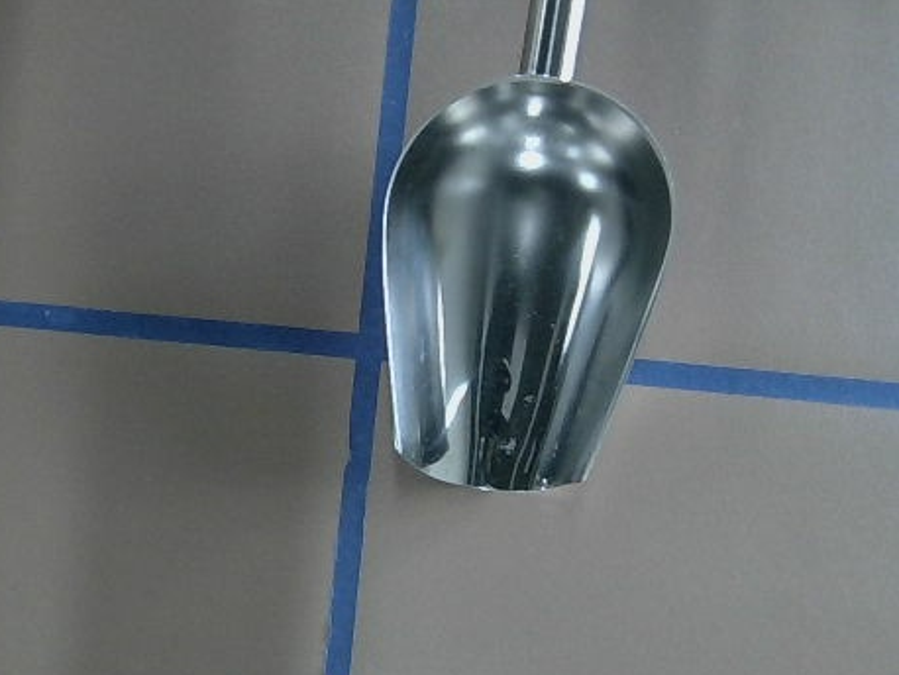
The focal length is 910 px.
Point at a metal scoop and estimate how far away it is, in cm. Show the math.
Location: (528, 199)
Edge pixels: (389, 187), (668, 187)
Apparent size = 668 - 389 = 279 px
Real size ≈ 9.2 cm
Depth = focal length × real size / apparent size = 910 × 9.2 / 279 = 30.0 cm
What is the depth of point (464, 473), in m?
0.334
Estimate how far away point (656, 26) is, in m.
0.344
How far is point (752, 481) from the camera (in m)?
0.341
